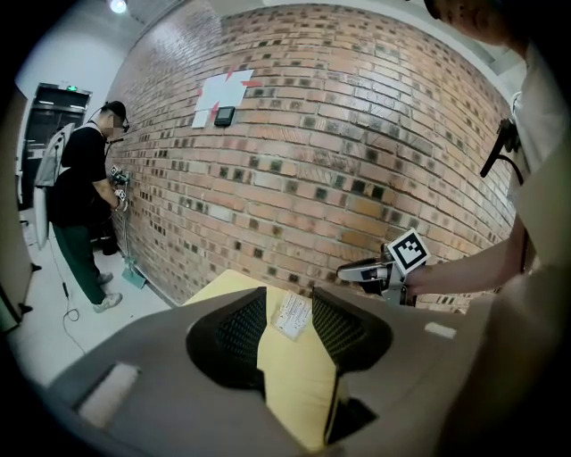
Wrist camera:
Depth reading at the card holder near (292, 316)? Reply in plain English.
The distance from the camera to the card holder near (292, 316) is 364 millimeters.
Depth reading at the point at (299, 209)? Reply in plain English.
The distance from the camera to the point at (299, 209) is 487 millimeters.
Depth reading at the point at (301, 112)? Reply in plain English.
The distance from the camera to the point at (301, 112) is 407 millimeters.
Depth reading at the point at (380, 163)? Reply in plain English.
The distance from the camera to the point at (380, 163) is 390 millimeters.
